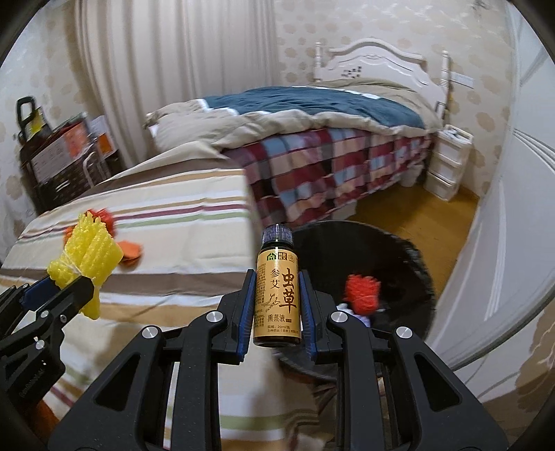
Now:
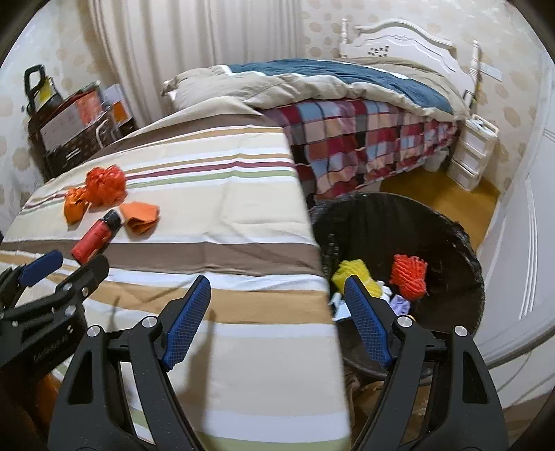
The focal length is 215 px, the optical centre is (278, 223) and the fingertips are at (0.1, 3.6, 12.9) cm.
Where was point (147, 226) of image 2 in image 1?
[133, 260]
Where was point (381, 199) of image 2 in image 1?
[332, 227]
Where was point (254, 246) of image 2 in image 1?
[210, 275]
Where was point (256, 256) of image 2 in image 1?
[211, 282]
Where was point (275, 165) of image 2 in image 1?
[232, 207]
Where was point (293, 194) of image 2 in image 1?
[242, 233]
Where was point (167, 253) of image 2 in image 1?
[147, 281]
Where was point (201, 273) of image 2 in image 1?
[171, 295]
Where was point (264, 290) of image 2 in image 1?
[215, 305]
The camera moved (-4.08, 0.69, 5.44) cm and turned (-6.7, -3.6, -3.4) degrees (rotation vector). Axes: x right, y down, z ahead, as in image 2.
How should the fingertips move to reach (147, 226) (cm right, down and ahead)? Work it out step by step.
In image 1: (133, 260)
Lens distortion: too large to triangulate
Depth ≈ 17.8 cm
Right of the camera ≈ -12.5 cm
Down from the camera ≈ 0.2 cm
From the fingertips = (right, down, depth) - fingertips = (-12.5, 0.2, 17.8) - (0.1, 3.6, 12.9) = (-12.6, -3.4, 4.9) cm
Between the fingers? no
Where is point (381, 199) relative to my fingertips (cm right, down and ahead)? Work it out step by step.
In image 1: (332, 227)
Lens distortion: too large to triangulate
Depth ≈ 30.8 cm
Right of the camera ≈ 16.2 cm
Down from the camera ≈ -3.8 cm
From the fingertips = (right, down, depth) - fingertips = (16.2, -3.8, 30.8) - (0.1, 3.6, 12.9) = (16.1, -7.4, 17.9) cm
Between the fingers? no
